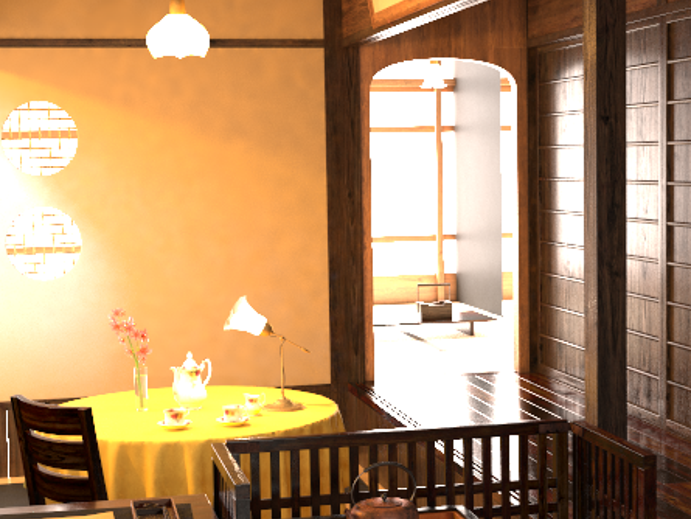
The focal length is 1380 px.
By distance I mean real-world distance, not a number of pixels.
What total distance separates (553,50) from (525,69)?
34 centimetres

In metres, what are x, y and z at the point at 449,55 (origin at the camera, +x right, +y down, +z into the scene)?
(0.63, -1.23, 8.30)

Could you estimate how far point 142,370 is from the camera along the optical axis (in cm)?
607

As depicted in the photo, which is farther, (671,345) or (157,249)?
(157,249)

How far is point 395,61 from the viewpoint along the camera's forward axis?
8.23m

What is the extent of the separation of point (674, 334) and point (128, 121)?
131 inches

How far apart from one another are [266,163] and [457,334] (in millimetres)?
2897

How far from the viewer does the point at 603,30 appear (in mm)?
4387

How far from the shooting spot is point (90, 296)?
7.95 m

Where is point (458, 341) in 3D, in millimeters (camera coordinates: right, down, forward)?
(832, 598, 10073)

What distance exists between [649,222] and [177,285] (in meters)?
2.81

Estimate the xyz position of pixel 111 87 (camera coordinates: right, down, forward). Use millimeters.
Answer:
(-1339, -980, 7898)

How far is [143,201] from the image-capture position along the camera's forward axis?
26.2ft

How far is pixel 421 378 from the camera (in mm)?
8409

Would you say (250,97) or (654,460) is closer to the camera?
(654,460)

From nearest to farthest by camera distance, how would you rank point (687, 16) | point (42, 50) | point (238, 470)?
point (238, 470), point (687, 16), point (42, 50)

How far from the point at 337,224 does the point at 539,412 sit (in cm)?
179

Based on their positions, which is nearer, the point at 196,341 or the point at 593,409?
the point at 593,409

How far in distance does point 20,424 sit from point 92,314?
9.88ft

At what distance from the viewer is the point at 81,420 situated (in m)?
4.71

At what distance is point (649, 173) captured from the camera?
22.3ft

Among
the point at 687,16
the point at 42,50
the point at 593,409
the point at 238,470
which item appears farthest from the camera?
the point at 42,50

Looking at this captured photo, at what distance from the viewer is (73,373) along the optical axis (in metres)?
7.96
